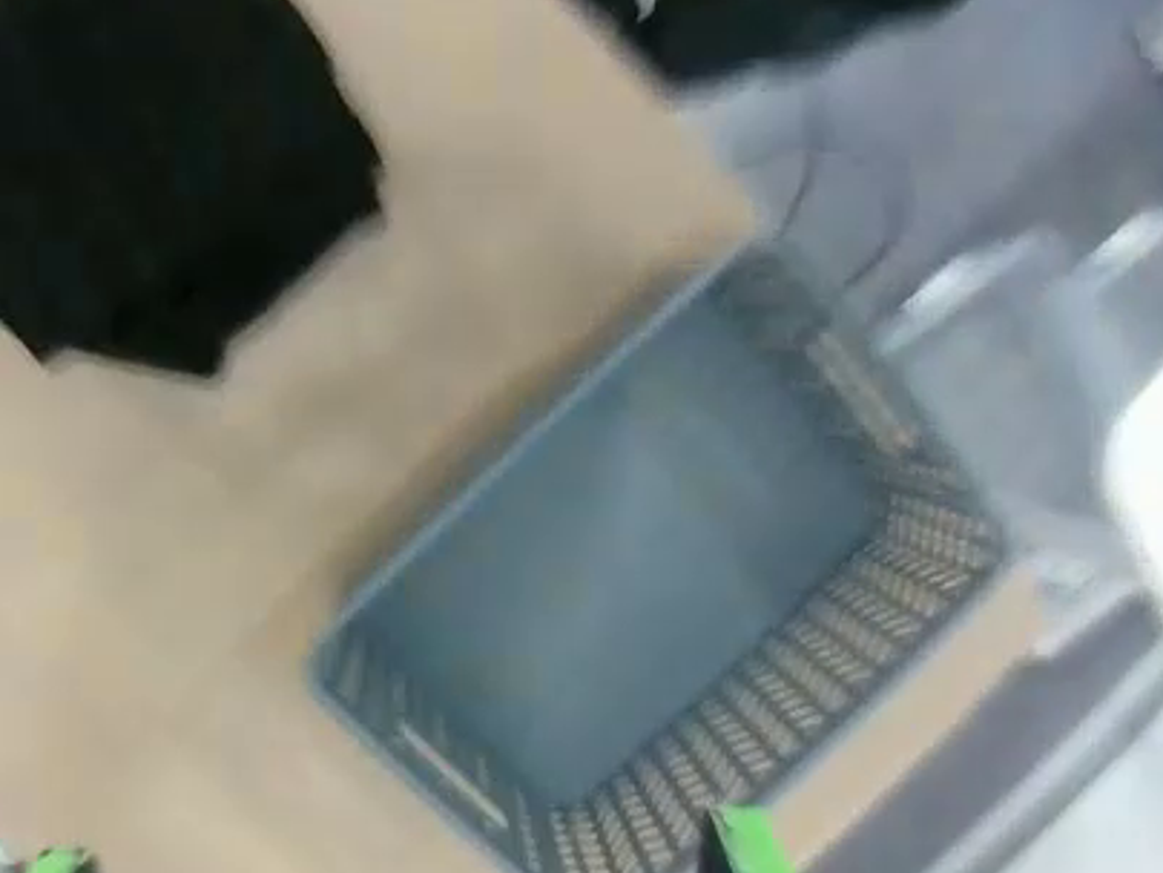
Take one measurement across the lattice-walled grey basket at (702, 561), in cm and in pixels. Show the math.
Physical size ≈ 23.1 cm
Opposite edges: (518, 440), (814, 753)
Apparent size = √((814 - 518)² + (753 - 440)²) = 431 px
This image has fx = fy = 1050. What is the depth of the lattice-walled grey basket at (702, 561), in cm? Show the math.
Distance = focal length × physical size / apparent size = 1050 × 23.1 / 431 = 56.3 cm
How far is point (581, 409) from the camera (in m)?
0.57
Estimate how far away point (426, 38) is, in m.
0.52
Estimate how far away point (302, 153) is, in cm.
48.2
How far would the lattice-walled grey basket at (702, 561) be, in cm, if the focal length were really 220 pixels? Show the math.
Distance = focal length × physical size / apparent size = 220 × 23.1 / 431 = 11.8 cm
